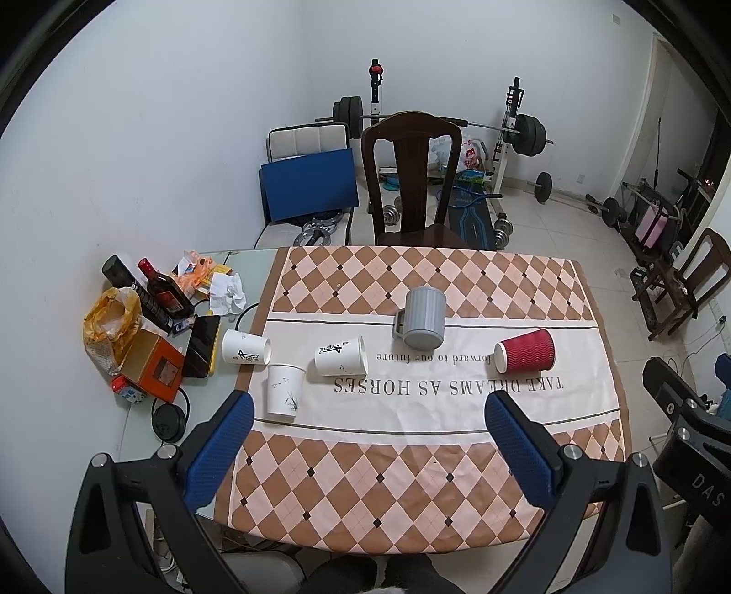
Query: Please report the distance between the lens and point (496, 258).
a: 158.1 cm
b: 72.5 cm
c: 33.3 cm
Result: b
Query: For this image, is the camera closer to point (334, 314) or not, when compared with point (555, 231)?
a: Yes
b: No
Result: a
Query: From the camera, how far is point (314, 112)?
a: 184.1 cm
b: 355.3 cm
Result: a
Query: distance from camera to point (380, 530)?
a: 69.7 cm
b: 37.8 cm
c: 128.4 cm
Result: b
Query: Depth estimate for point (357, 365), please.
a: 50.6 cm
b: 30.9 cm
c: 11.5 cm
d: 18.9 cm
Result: a
